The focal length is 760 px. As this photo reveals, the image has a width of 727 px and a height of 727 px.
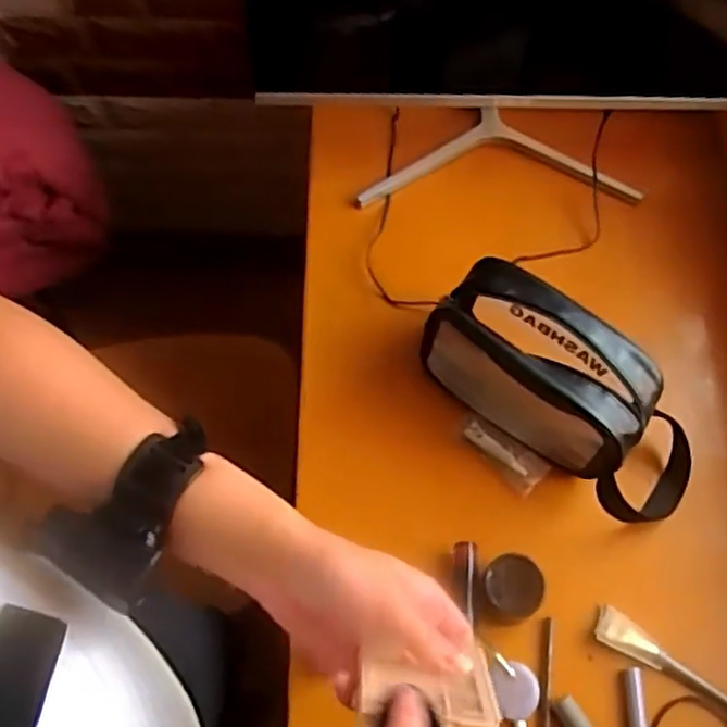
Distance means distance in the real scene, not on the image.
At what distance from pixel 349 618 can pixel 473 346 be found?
32.3 cm

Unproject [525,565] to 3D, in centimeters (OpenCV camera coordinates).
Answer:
(13.7, 17.1, 63.1)

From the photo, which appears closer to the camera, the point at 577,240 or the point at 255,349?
the point at 577,240

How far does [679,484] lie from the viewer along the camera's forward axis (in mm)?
682

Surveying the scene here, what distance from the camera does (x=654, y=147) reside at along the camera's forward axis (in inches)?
33.75

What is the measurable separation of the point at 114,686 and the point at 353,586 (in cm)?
14.1

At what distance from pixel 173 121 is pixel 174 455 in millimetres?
1002

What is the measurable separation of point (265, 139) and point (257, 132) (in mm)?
19

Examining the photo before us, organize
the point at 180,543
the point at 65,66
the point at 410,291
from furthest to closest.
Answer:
the point at 65,66 > the point at 410,291 > the point at 180,543

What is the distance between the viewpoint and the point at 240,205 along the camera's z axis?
4.682ft

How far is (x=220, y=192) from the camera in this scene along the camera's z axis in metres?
1.406

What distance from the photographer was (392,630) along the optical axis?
0.398 m

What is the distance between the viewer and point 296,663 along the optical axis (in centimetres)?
63.0

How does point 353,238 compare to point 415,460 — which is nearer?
point 415,460

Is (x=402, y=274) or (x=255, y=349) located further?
(x=255, y=349)

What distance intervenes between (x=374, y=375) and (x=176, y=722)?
38.7cm

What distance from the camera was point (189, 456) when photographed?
0.420 meters

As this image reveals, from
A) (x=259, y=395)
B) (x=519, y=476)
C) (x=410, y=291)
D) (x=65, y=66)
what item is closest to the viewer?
(x=519, y=476)

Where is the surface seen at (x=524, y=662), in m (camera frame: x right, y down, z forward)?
(0.136, 0.253, 0.629)

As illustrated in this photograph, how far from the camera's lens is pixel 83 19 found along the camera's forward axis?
1.115m

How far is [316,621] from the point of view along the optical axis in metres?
0.411

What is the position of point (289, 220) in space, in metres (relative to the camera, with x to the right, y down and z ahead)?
(-0.138, -0.271, 1.443)

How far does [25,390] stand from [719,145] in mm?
738
